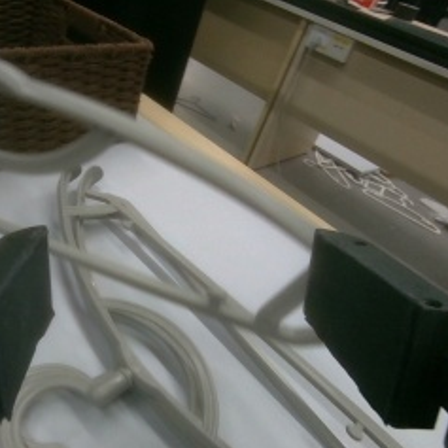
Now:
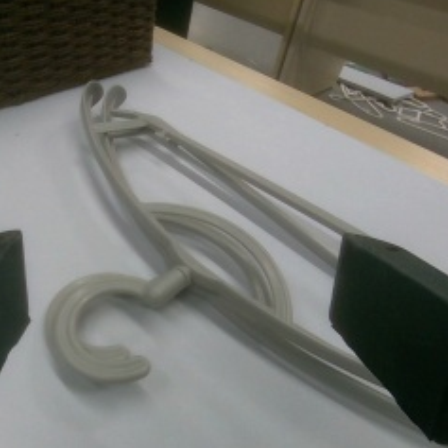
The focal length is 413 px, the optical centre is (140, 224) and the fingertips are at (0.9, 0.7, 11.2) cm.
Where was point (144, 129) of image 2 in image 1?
[114, 215]
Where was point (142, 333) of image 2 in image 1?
[83, 431]
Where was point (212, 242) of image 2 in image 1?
[159, 342]
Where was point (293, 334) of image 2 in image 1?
out of view
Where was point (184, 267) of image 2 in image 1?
[126, 370]
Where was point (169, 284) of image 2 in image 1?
[112, 385]
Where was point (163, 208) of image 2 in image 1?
[119, 305]
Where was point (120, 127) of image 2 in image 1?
[91, 212]
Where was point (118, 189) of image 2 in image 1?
[79, 279]
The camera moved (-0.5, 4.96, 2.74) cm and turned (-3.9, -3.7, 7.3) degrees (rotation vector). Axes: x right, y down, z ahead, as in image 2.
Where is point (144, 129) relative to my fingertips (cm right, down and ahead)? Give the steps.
Match in image 1: (114, 215)
Lens distortion: small
Corrected for the turn = (114, 215) rotated by (3.9, 3.7, -7.3) degrees = (138, 189)
Parallax in y = 189 - 129 = 60 px
Pixels from centre = 189 - 224 = -35 px
Depth = (focal length * move down - pixels from centre * move ahead) / parallax = (413 * 4.96 - (-35) * 2.74) / 60 = (2048.48 - (-95.9)) / 60 = 2144.38 / 60 = 35.7 cm
Right of the camera = (x - centre x) * depth / focal length = (144 - 140) * 35.7 / 413 = 0.3 cm
Down from the camera = (y - centre y) * depth / focal length = (129 - 224) * 35.7 / 413 = -8.2 cm
From the fingertips = (right, down, depth) - fingertips = (0.3, -8.2, 35.7) - (0.9, 0.7, 11.2) = (-0.6, -8.9, 24.5) cm
Between the fingers? no
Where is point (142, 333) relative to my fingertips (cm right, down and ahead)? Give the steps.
Match in image 1: (83, 431)
Lens distortion: small
Corrected for the turn = (83, 431) rotated by (3.9, 3.7, -7.3) degrees = (135, 400)
Parallax in y = 400 - 333 = 67 px
Pixels from centre = 400 - 224 = 176 px
Depth = (focal length * move down - pixels from centre * move ahead) / parallax = (413 * 4.96 - 176 * 2.74) / 67 = (2048.48 - 482.24) / 67 = 1566.24 / 67 = 23.4 cm
Right of the camera = (x - centre x) * depth / focal length = (142 - 140) * 23.4 / 413 = 0.1 cm
Down from the camera = (y - centre y) * depth / focal length = (333 - 224) * 23.4 / 413 = 6.2 cm
From the fingertips = (right, down, depth) - fingertips = (0.1, 6.2, 23.4) - (0.9, 0.7, 11.2) = (-0.8, 5.5, 12.2) cm
Between the fingers? no
